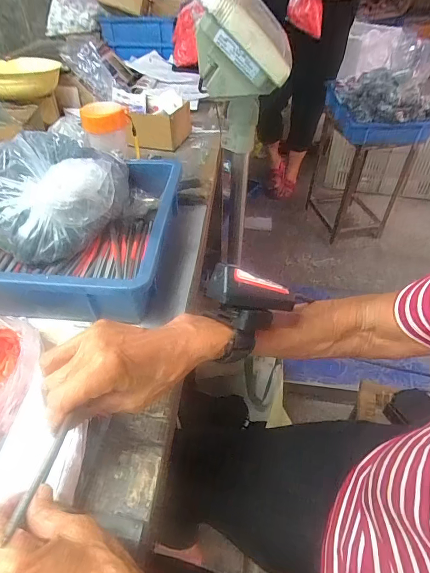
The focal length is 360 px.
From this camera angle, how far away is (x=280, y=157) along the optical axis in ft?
7.07

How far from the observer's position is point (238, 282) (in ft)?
0.91

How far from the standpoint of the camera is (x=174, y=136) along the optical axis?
2.605ft

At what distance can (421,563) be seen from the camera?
0.23 metres

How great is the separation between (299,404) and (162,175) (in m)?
0.77

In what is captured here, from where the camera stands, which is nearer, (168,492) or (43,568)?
(43,568)

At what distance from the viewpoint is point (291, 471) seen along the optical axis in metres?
0.45

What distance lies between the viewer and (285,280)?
5.205 feet

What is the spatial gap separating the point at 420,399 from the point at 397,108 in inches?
35.18

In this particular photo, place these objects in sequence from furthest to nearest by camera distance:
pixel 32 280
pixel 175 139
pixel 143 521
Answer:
pixel 175 139, pixel 32 280, pixel 143 521

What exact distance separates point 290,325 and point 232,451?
0.24 meters

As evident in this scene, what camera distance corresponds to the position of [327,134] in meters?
1.60

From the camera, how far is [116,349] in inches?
9.43

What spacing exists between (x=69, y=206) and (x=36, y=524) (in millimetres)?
298

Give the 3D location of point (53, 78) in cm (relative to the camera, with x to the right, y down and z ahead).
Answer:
(-37.3, -47.4, 85.2)

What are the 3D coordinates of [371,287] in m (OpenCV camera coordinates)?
(0.625, 0.010, 1.453)

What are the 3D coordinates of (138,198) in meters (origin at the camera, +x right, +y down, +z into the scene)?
(-0.109, -0.123, 0.515)

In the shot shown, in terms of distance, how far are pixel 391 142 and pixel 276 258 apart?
57.6cm

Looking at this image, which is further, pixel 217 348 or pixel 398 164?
pixel 398 164

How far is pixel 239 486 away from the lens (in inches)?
17.43

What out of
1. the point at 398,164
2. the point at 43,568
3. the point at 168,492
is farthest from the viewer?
the point at 398,164

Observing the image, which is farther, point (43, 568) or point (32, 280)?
point (32, 280)

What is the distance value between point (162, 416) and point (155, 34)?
135.1 cm
